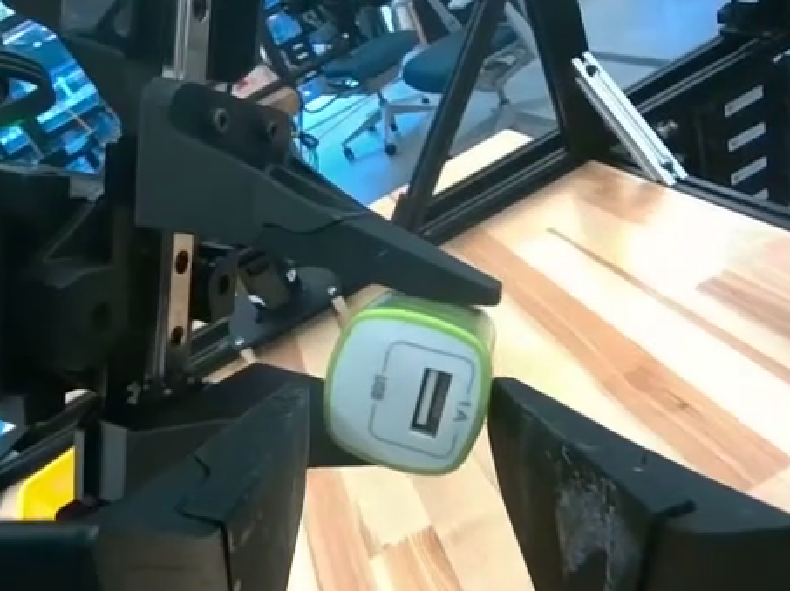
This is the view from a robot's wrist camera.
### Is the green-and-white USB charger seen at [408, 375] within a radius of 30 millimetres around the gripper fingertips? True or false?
true

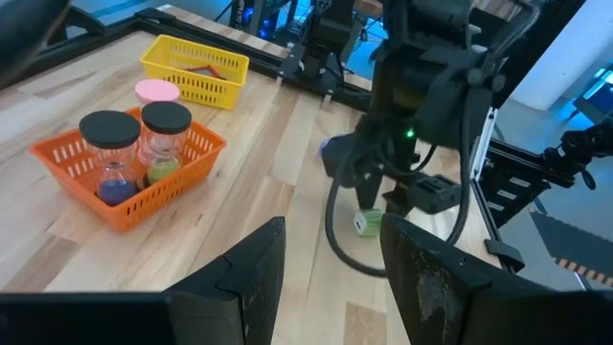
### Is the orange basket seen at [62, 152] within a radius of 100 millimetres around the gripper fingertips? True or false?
false

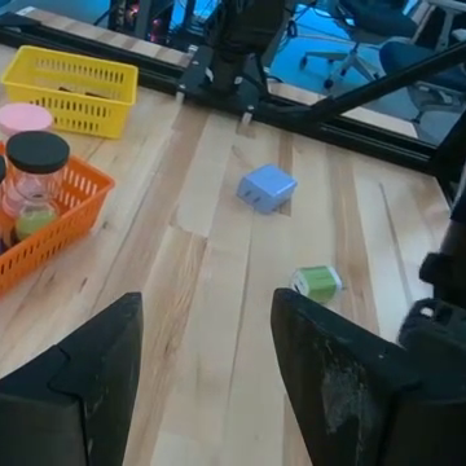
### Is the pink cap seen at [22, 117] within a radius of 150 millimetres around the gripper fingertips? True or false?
false

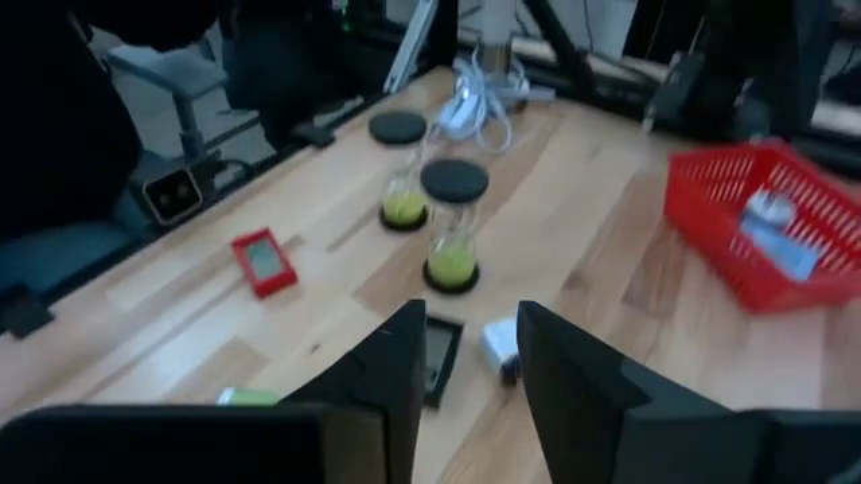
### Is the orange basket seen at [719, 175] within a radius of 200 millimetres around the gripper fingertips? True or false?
false

